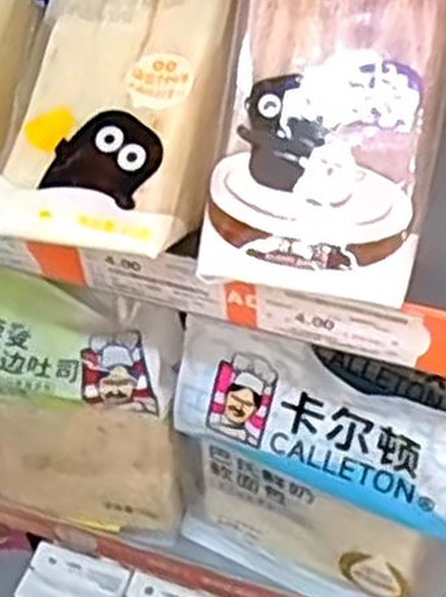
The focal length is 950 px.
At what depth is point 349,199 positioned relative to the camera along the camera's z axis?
0.279m

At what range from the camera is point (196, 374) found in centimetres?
43.1

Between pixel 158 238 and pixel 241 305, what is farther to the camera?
pixel 241 305

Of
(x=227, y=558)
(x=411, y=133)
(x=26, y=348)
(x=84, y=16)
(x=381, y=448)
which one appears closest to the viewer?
(x=411, y=133)

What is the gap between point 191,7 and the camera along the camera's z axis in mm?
302

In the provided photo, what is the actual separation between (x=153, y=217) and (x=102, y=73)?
0.053 meters

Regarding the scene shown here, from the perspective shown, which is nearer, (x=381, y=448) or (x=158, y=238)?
(x=158, y=238)

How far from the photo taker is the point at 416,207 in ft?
0.899

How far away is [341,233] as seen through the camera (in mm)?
279

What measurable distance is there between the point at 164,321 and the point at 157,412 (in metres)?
0.043

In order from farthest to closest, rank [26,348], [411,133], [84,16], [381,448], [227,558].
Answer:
[227,558] > [26,348] > [381,448] > [84,16] > [411,133]

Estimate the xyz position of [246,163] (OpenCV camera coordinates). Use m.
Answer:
(0.007, -0.040, 0.284)

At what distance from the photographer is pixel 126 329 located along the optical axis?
1.465 feet

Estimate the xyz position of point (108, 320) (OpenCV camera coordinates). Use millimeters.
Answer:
(-54, 10, 446)

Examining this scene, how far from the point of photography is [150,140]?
0.958ft

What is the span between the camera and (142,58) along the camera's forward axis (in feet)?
0.984

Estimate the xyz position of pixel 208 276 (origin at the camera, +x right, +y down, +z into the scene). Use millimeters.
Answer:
(-4, -7, 289)

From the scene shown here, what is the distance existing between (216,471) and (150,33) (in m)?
0.232

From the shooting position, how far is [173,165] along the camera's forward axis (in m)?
0.291

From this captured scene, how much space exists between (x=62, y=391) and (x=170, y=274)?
145 millimetres

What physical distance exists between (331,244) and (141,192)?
59 millimetres

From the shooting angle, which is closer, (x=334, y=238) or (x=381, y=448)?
(x=334, y=238)

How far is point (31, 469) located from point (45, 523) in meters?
0.038
